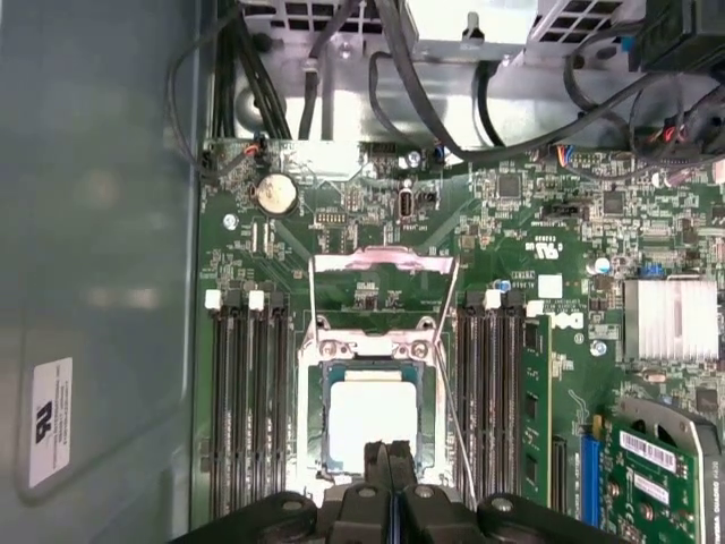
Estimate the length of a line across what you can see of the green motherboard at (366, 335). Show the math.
Real size ≈ 22.6 cm
Edges: (196, 332), (625, 340)
Size in pixels = sqrt((625 - 196)^2 + (340 - 332)^2) = 429 px
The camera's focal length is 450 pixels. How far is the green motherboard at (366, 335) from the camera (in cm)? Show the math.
Depth = focal length * real size / size in pixels = 450 * 22.6 / 429 = 23.7 cm
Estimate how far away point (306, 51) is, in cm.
25.3
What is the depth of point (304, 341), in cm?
22.9
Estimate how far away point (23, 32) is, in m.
0.107
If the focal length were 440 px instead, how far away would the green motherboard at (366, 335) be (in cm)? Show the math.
Depth = focal length * real size / size in pixels = 440 * 22.6 / 429 = 23.2 cm
